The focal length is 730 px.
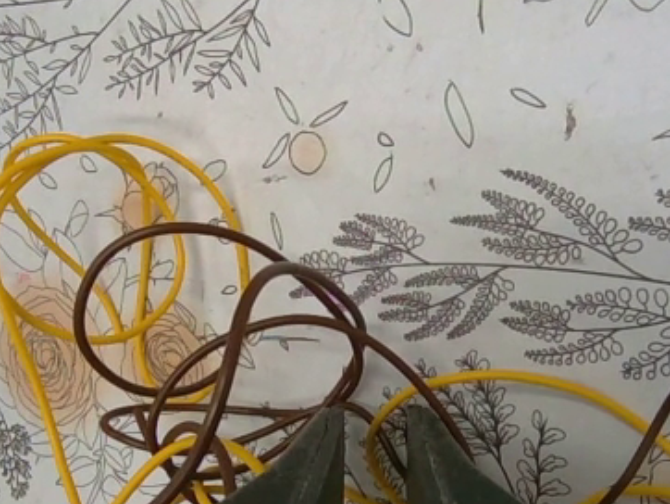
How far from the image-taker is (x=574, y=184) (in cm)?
13.3

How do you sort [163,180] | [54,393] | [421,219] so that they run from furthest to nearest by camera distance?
1. [54,393]
2. [163,180]
3. [421,219]

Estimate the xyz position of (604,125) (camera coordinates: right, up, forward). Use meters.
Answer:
(0.048, 0.023, 0.131)

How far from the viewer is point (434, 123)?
0.146 m

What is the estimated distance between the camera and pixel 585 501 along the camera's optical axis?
0.133 meters

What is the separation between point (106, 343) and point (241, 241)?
0.051 m

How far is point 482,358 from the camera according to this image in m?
0.143

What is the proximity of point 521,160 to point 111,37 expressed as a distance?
10.7cm

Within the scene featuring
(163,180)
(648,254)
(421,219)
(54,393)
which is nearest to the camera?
(648,254)

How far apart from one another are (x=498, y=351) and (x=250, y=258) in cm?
6.1

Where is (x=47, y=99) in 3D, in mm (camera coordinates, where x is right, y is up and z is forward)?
(-74, 39, 198)

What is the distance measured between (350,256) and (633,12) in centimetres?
7.1

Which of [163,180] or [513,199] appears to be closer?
[513,199]

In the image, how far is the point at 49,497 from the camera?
0.675 ft

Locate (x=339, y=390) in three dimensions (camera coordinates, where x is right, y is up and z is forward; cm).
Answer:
(0.1, -3.0, 15.7)

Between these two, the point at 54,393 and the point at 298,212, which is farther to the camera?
the point at 54,393

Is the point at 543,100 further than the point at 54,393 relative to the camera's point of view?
No

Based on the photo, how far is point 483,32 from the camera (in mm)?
141

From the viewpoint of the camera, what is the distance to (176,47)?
0.177 metres

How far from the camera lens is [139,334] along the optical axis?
182 mm

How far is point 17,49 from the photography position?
0.666ft

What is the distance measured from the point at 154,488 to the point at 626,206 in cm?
13.3

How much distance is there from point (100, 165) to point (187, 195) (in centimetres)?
2.9
